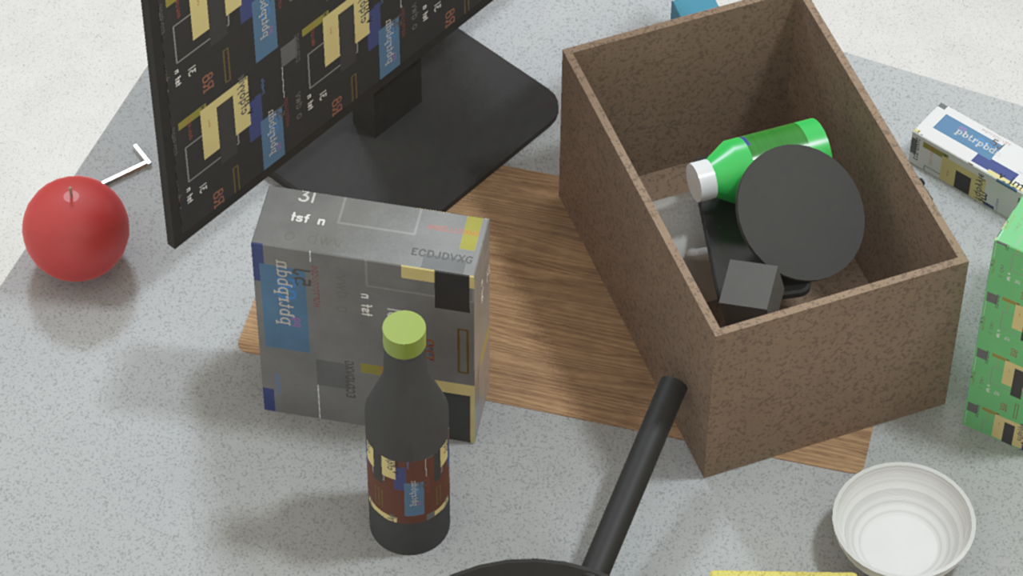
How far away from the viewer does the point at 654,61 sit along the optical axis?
2.674 m

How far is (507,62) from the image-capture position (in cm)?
284.4

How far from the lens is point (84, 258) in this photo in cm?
265.7

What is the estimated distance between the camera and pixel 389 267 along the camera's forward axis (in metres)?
2.464

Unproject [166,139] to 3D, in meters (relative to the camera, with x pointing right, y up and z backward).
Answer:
(-0.254, 0.109, -2.532)

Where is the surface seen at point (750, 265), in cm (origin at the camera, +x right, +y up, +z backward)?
(17.5, 1.7, -252.1)

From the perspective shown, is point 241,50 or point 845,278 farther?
point 845,278

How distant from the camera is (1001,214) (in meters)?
2.754

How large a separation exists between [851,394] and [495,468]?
27.2 cm

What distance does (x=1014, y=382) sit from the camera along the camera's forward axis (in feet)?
8.375

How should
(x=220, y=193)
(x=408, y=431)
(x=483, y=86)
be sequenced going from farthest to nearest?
(x=483, y=86), (x=220, y=193), (x=408, y=431)

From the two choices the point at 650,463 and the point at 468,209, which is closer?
the point at 650,463

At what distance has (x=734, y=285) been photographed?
2516 millimetres

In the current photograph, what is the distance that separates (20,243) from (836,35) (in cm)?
96.5

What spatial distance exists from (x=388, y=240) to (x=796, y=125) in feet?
1.114

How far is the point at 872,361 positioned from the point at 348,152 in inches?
19.17

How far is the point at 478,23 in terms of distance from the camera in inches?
113.63
